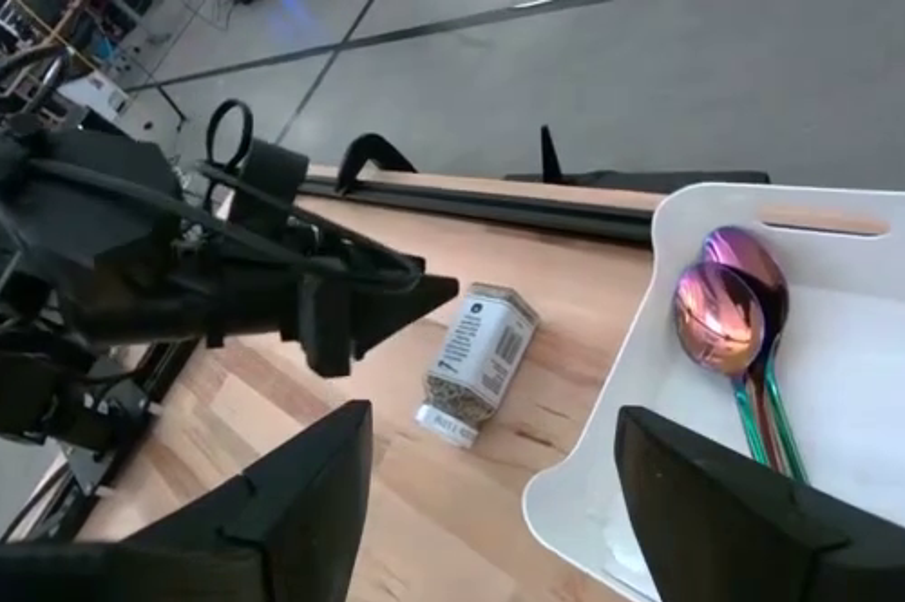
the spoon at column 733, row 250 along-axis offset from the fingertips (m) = 0.203
